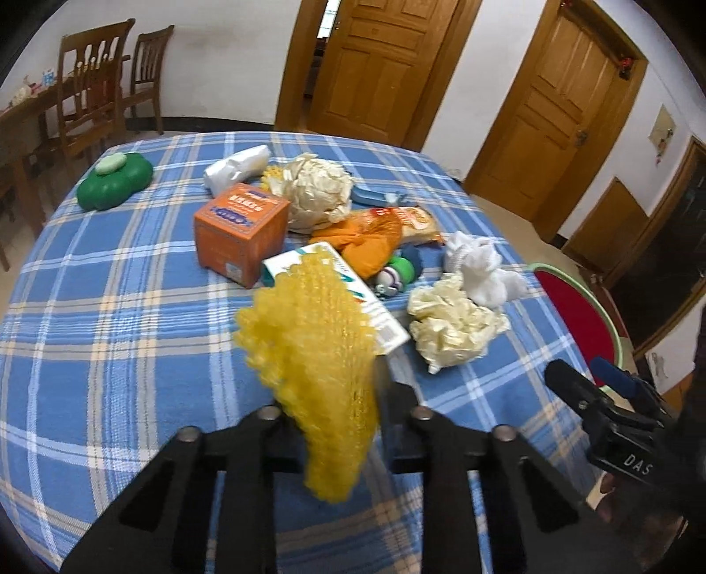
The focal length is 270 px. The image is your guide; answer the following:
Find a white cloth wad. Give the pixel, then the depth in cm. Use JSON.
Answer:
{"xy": [481, 270], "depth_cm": 17.1}

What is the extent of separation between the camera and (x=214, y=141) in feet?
0.993

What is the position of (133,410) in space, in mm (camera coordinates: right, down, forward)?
(-115, 63, 100)

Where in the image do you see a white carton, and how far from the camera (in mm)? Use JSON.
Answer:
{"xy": [375, 309], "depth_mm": 151}

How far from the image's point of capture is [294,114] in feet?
5.066

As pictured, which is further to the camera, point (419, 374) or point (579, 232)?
point (579, 232)

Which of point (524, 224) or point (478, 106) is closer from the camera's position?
point (478, 106)

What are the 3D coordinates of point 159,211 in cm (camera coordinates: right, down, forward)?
(-17.2, -7.3, 19.4)

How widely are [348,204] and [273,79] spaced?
68.23 inches

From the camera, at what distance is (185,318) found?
144mm

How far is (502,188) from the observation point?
1.802 meters

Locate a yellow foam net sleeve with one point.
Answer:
[309,345]

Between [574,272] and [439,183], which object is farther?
[574,272]

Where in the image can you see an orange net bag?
(366, 243)

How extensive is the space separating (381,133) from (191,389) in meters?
1.997

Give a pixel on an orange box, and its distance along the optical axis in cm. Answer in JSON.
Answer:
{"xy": [241, 228], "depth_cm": 14.2}

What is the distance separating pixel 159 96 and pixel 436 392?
7.670 feet

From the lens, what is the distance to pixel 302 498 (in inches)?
3.96

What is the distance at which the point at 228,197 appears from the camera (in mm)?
156

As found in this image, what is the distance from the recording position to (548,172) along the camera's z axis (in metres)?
1.602

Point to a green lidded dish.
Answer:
(115,181)

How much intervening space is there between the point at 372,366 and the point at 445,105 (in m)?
1.729

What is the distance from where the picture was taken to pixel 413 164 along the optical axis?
0.396 m
